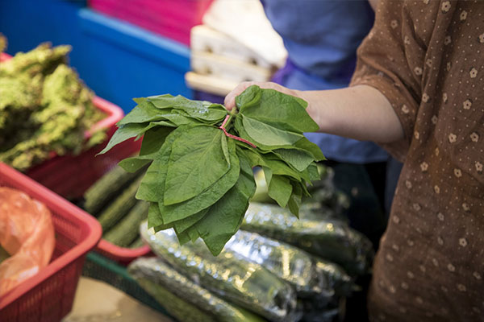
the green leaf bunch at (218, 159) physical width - 23.0 centimetres.
